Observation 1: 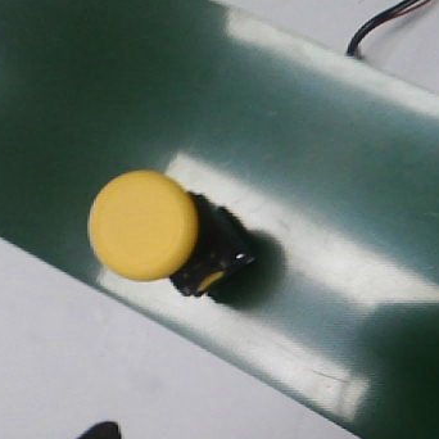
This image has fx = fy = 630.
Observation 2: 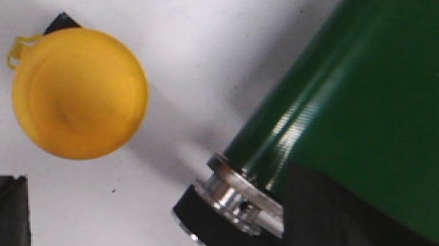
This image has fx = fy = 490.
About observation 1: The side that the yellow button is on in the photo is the left.
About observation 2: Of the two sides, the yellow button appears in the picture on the left.
